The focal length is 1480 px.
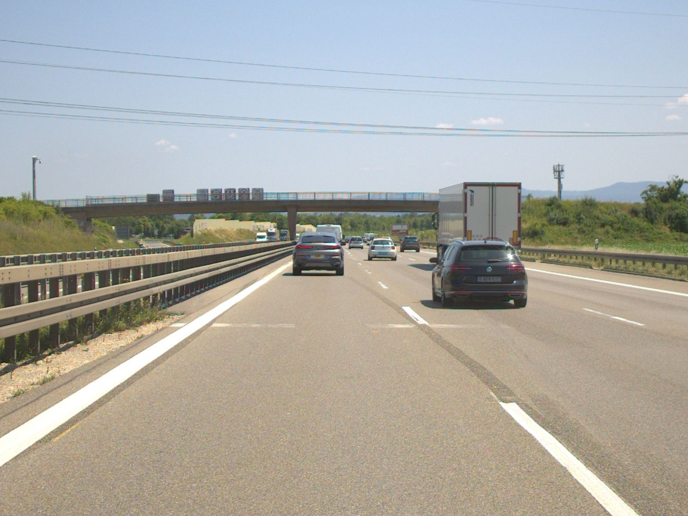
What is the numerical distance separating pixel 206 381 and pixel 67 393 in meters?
1.73

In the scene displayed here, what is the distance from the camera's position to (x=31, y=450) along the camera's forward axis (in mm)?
10374

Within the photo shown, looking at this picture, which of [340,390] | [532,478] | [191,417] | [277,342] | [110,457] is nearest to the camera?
[532,478]

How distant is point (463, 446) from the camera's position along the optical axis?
1058 centimetres

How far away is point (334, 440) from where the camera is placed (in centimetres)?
1089

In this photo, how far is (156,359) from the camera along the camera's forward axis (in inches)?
706

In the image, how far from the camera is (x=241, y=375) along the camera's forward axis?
51.5 feet

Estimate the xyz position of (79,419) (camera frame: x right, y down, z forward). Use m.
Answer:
(-2.14, 1.30, 12.03)

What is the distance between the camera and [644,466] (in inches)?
381

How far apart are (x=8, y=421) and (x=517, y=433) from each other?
4.02 meters

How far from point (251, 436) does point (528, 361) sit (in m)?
7.02

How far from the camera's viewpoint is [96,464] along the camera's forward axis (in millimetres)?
9723

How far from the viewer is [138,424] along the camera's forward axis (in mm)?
11681

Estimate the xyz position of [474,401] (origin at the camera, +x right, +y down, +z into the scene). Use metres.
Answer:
(1.18, 1.29, 13.49)

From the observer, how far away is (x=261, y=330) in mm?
22640

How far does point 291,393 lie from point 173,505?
18.6 ft

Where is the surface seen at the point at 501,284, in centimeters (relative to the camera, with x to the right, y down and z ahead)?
(312, 52, 2950)

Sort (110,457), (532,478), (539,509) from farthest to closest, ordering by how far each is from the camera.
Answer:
(110,457) → (532,478) → (539,509)

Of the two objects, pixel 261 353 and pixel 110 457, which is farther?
pixel 261 353

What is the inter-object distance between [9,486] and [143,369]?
305 inches

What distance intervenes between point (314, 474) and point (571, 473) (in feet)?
5.38

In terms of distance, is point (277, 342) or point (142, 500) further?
point (277, 342)

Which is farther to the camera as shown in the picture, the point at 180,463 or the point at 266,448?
the point at 266,448
